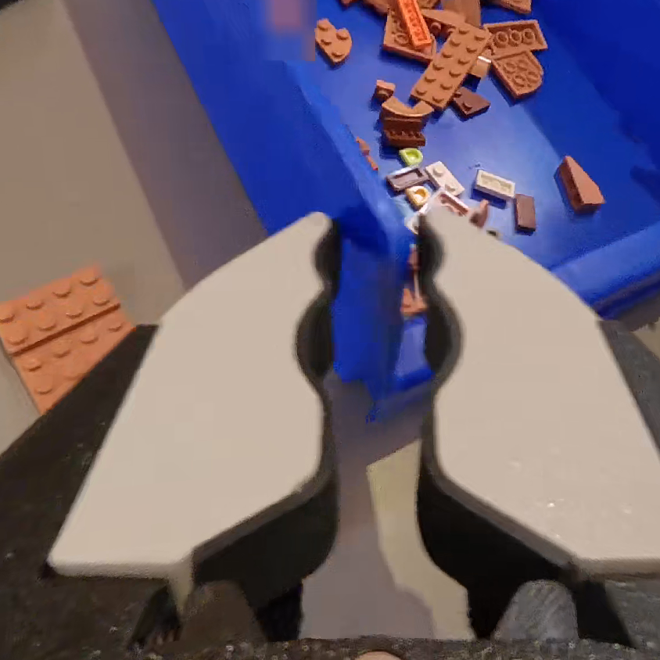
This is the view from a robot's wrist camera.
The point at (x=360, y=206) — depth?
About 129 mm
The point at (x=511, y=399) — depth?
About 81 mm
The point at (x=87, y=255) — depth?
About 210 mm
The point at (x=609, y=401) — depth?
About 80 mm
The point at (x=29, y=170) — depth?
About 218 mm
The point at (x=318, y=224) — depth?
About 119 mm
